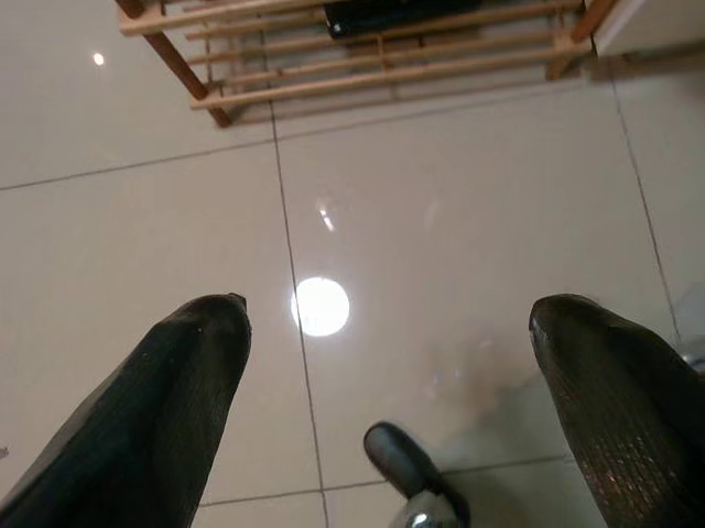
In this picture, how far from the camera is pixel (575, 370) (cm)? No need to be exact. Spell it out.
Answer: Eight centimetres
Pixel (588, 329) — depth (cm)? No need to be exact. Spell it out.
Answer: Eight centimetres
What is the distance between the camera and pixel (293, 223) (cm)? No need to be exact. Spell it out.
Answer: Seventy-four centimetres
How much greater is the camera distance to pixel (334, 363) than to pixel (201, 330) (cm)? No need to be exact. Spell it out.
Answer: Sixty-three centimetres
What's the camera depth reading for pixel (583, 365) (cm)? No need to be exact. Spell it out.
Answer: Eight centimetres
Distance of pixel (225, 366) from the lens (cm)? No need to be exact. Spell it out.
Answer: Nine centimetres
